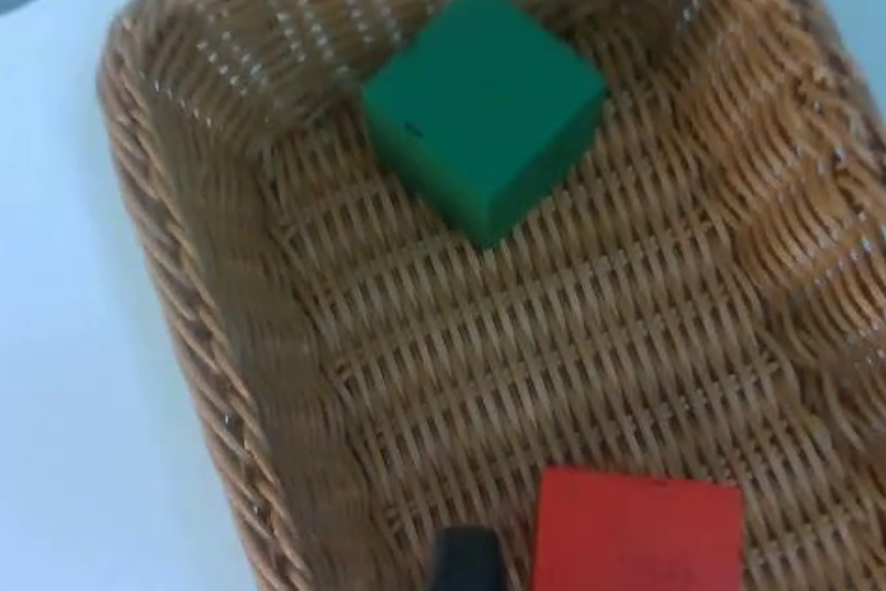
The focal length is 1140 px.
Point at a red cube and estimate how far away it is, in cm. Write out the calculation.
Pixel: (635, 578)
Edge pixels: (532, 568), (740, 590)
Size in the image = √((740 - 532)² + (590 - 568)²) = 209 px
Real size ≈ 5.0 cm
Distance = focal length × real size / size in the image = 1140 × 5.0 / 209 = 27.3 cm
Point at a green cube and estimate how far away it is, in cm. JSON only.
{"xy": [485, 107], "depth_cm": 31.7}
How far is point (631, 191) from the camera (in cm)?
36.0
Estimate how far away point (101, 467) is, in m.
0.358
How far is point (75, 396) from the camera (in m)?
0.365
